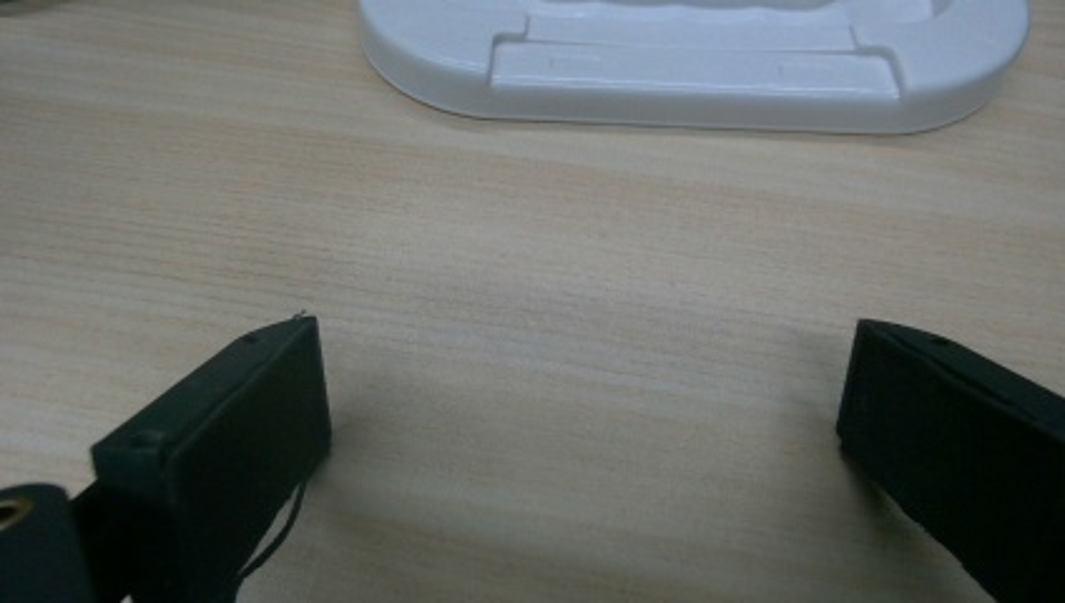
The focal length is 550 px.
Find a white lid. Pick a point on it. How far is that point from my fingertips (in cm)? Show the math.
Where the fingertips would meet: at (574, 333), depth: about 11.2 cm
White lid: at (830, 66), depth: about 12.6 cm
Ahead = object depth - fingertip depth = 12.6 - 11.2 = 1.4 cm
Right of the fingertips: about 6.1 cm
Down from the fingertips: about -6.1 cm
Distance = sqrt(ahead^2 + right^2 + down^2) = sqrt(1.4^2 + 6.1^2 + (-6.1)^2) = 8.7 cm
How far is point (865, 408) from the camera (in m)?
0.078
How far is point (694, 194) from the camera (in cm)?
12.3
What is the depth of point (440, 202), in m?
0.122
